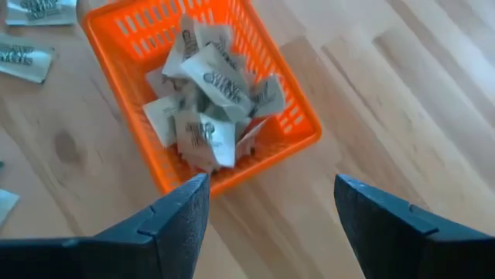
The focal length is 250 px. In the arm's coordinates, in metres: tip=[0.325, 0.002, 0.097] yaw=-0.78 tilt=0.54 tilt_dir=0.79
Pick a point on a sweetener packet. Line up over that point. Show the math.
Sweetener packet: at (26, 56)
Going straight down, the gripper lands at: (263, 185)
Gap right in the picture ≈ -0.211 m
Gap up in the picture ≈ 0.112 m
Picture right, in the arm's axes = (cos(yaw), sin(yaw)) = (cos(-0.78), sin(-0.78)) = (0.711, -0.703)
Picture up, in the arm's axes = (-sin(yaw), cos(yaw)) = (0.703, 0.711)
Move = gap right × picture right + gap up × picture up = -0.211 × (0.711, -0.703) + 0.112 × (0.703, 0.711) = (-0.071, 0.228) m
Target = tip + move = (0.325, 0.002) + (-0.071, 0.228) = (0.254, 0.230) m
Distance to move = √((-0.071)² + 0.228²) = 0.239 m
Already lined up (within 0.02 m)? 0.239 ≥ 0.02, so no
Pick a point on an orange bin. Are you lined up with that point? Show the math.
Orange bin: at (131, 27)
Going straight down, the gripper lands at: (263, 185)
Gap right in the picture ≈ -0.103 m
Gap up in the picture ≈ 0.120 m
Picture right, in the arm's axes = (cos(yaw), sin(yaw)) = (cos(-0.78), sin(-0.78)) = (0.711, -0.703)
Picture up, in the arm's axes = (-sin(yaw), cos(yaw)) = (0.703, 0.711)
Move = gap right × picture right + gap up × picture up = -0.103 × (0.711, -0.703) + 0.120 × (0.703, 0.711) = (0.011, 0.158) m
Target = tip + move = (0.325, 0.002) + (0.011, 0.158) = (0.336, 0.160) m
Distance to move = √(0.011² + 0.158²) = 0.158 m
Lined up (within 0.02 m)? 0.158 ≥ 0.02, so no
